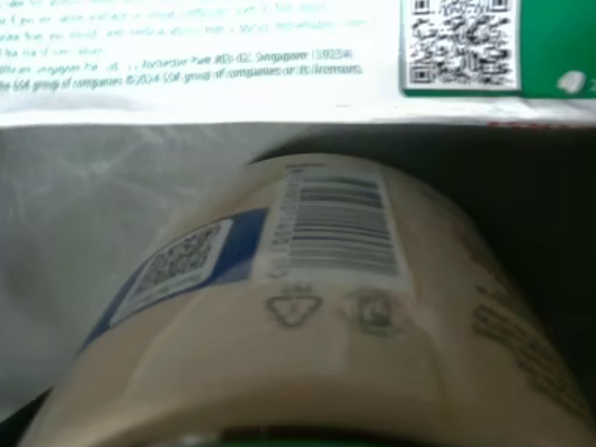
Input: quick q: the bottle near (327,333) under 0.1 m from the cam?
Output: Yes.
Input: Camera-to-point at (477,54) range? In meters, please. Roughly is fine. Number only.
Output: 0.06
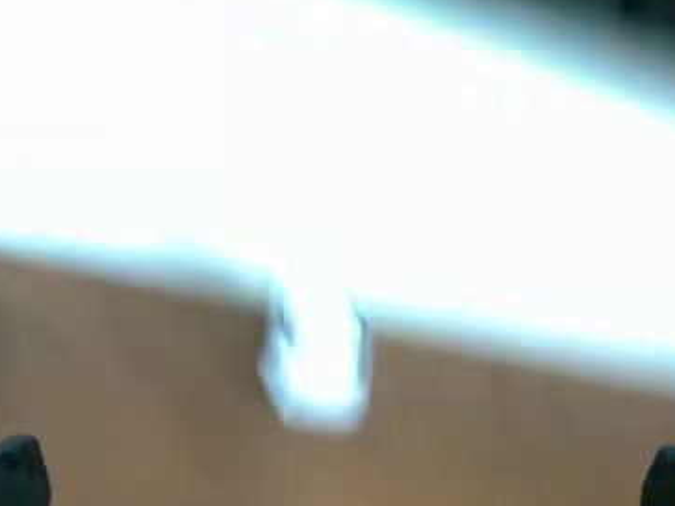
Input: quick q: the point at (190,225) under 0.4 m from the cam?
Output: No.
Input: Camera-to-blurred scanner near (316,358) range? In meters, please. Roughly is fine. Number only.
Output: 0.60
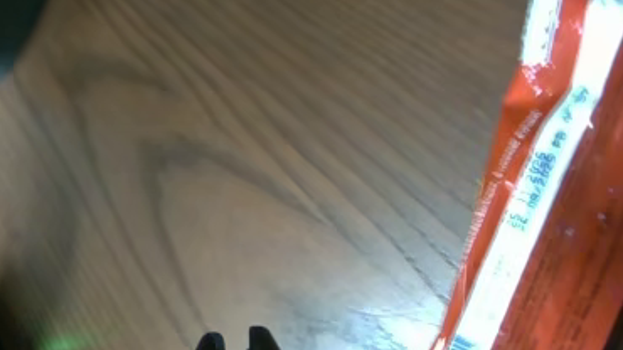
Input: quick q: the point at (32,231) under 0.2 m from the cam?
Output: No.
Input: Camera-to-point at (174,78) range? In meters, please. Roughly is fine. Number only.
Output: 0.26
